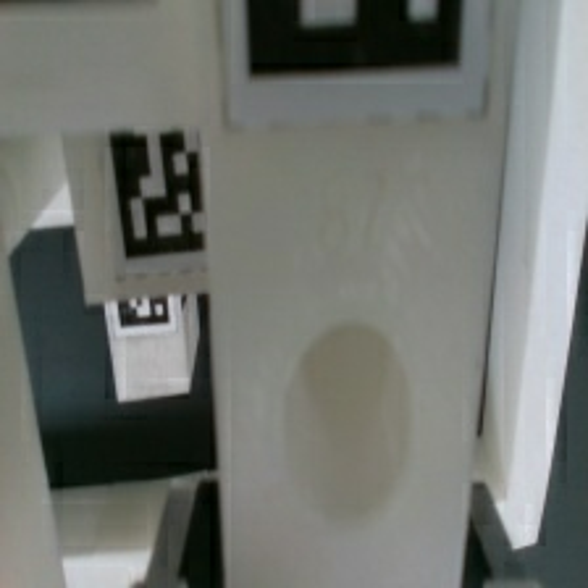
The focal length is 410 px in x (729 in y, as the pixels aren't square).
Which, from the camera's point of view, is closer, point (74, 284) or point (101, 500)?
point (74, 284)

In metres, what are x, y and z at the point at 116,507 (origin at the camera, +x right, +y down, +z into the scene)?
(-0.096, 0.065, 0.220)

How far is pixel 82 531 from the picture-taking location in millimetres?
212

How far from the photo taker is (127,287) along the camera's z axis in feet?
0.282

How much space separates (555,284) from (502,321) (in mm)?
31

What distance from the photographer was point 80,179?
0.270ft

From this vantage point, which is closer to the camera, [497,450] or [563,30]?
[563,30]

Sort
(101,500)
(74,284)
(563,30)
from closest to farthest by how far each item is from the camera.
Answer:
(563,30)
(74,284)
(101,500)

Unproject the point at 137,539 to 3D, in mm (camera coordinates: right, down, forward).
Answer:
(-80, 70, 208)

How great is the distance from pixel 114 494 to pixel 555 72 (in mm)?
234

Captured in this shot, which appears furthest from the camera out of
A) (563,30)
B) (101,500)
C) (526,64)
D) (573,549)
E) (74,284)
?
(573,549)

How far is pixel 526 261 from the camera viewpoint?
181mm

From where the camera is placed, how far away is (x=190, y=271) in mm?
86

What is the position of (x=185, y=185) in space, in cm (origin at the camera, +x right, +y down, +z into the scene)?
(-2.2, -1.2, 8.2)

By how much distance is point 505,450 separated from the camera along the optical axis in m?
0.207

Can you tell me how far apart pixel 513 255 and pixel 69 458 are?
231 millimetres

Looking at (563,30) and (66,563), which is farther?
(66,563)

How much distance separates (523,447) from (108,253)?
19.0 centimetres

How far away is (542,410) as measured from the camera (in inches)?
7.59

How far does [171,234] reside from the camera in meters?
0.084

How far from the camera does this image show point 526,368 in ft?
0.613

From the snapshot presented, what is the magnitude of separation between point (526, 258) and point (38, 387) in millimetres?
235

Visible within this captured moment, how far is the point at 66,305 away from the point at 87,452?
0.162 ft
